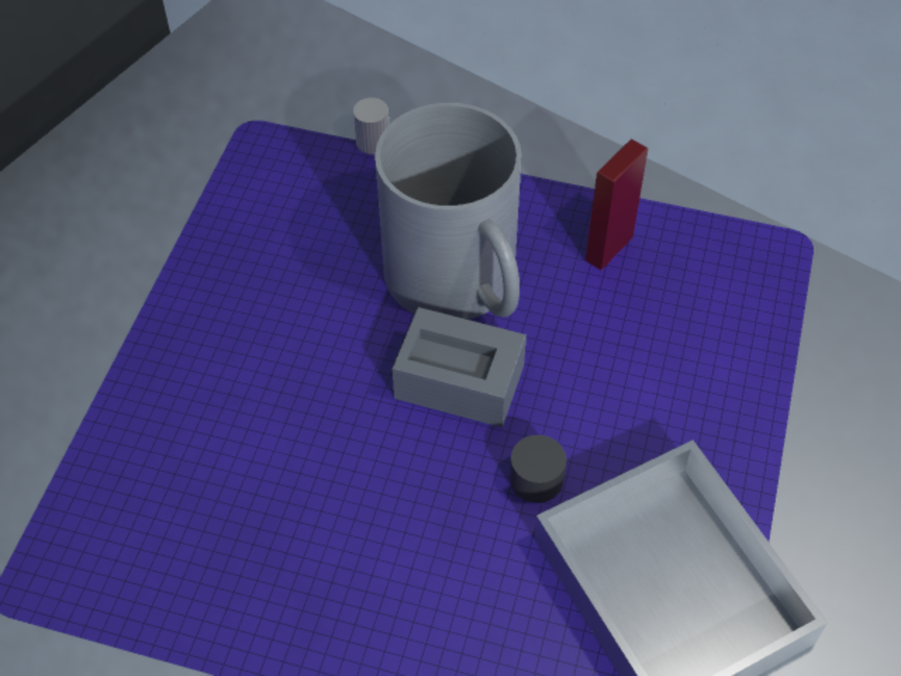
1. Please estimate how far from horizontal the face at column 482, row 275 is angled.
approximately 90°
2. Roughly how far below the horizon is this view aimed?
approximately 55°
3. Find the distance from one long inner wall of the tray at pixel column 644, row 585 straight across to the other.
approximately 96mm
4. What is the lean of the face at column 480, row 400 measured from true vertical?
approximately 0°
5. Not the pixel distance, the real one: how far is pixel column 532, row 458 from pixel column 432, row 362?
approximately 91mm
